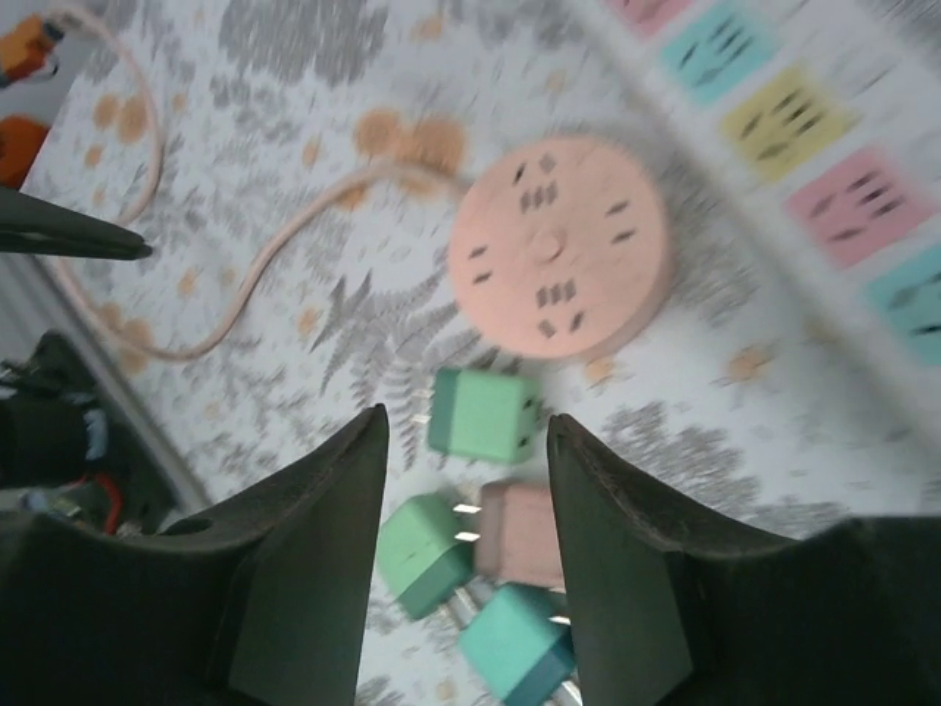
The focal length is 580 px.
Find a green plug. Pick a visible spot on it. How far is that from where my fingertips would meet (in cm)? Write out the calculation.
Where the fingertips would meet: at (466, 425), depth ≈ 14.9 cm
Green plug: at (487, 416), depth ≈ 26.3 cm
Ahead = object depth - fingertip depth = 26.3 - 14.9 = 11.4 cm
Right of the fingertips ≈ 0.8 cm
Down from the fingertips ≈ 1.1 cm
Straight-line distance = √(ahead² + right² + down²) = √(11.4² + 0.8² + 1.1²) = 11.5 cm
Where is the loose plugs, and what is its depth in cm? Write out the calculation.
Pixel: (487, 568)
Edges: (499, 483), (513, 582)
Apparent span = √((513 - 499)² + (582 - 483)²) = 100 px
Actual span ≈ 4.2 cm
Depth = focal length · actual span / apparent span = 580 · 4.2 / 100 = 24.4 cm
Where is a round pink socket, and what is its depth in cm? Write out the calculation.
Pixel: (559, 243)
Edges: (555, 359), (563, 136)
Apparent span = √((563 - 555)² + (359 - 136)²) = 223 px
Actual span ≈ 10.0 cm
Depth = focal length · actual span / apparent span = 580 · 10.0 / 223 = 26.0 cm
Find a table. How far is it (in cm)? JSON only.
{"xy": [293, 88], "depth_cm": 37.7}
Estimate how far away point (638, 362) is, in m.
0.262
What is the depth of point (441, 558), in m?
0.265
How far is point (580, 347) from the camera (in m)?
0.244
